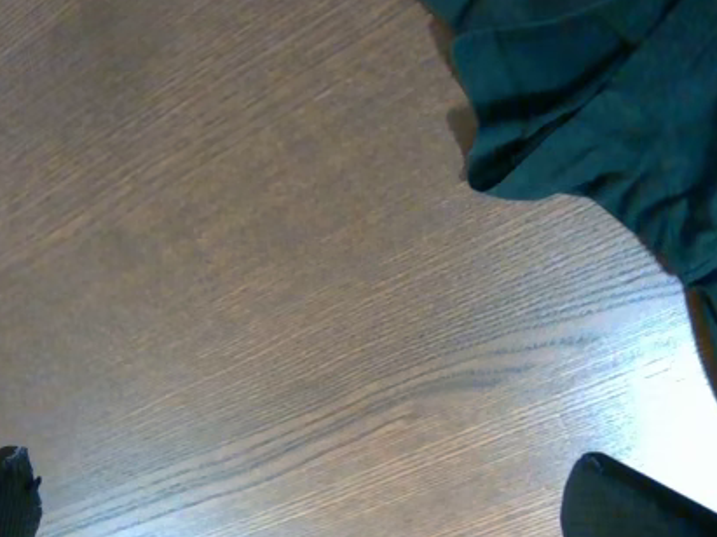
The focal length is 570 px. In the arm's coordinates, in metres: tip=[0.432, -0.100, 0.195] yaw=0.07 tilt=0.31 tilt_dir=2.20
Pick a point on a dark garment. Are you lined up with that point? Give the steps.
Dark garment: pixel (660, 74)
Where the gripper would land: (369, 275)
Gap right in the image: about 0.122 m
Gap up in the image: about 0.094 m
Image right, in the arm's axes = (cos(yaw), sin(yaw)) = (cos(0.07), sin(0.07)) = (0.998, 0.070)
Image up, in the arm's axes = (-sin(yaw), cos(yaw)) = (-0.070, 0.998)
Move = gap right * image right + gap up * image up = 0.122 * (0.998, 0.070) + 0.094 * (-0.070, 0.998) = (0.115, 0.102) m
Target = tip + move = (0.432, -0.100) + (0.115, 0.102) = (0.547, 0.002) m
Length of the move = sqrt(0.115^2 + 0.102^2) = 0.154 m
Lined up (within 0.02 m)? 0.154 >= 0.02, so no
